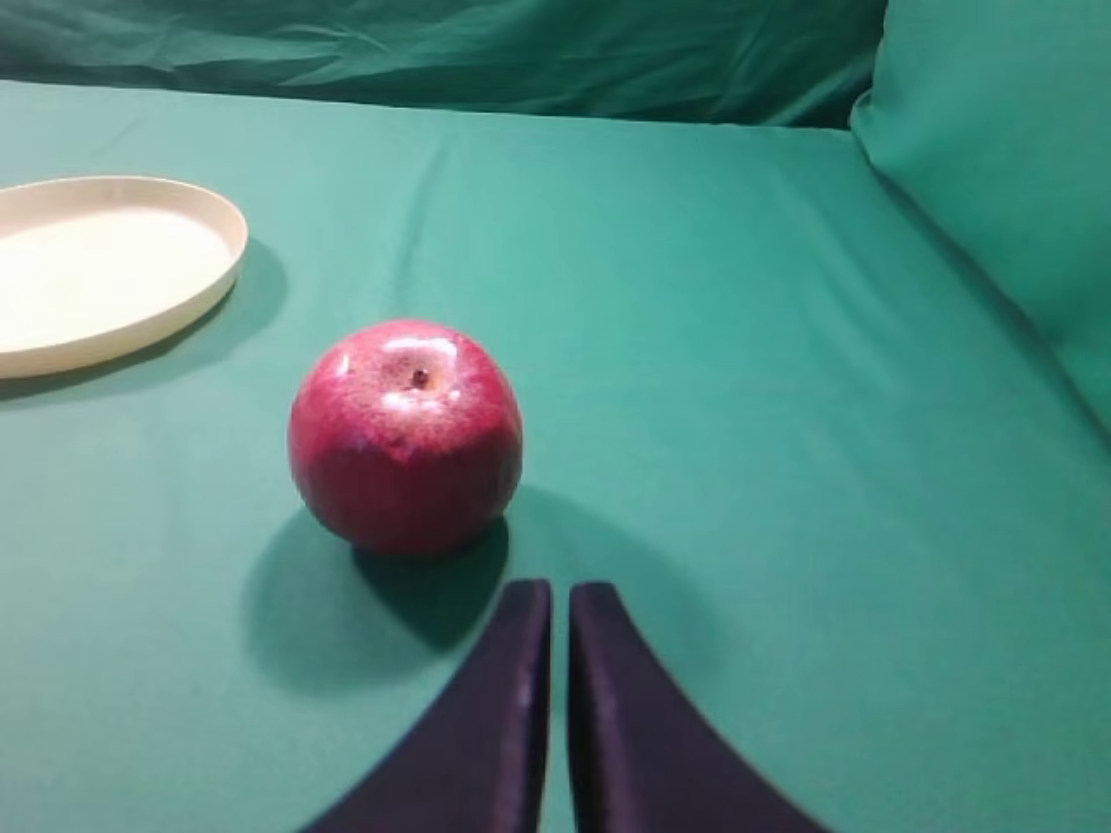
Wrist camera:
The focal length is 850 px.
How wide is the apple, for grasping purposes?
~76 millimetres
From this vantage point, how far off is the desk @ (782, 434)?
~373 millimetres
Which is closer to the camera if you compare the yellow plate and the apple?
the apple
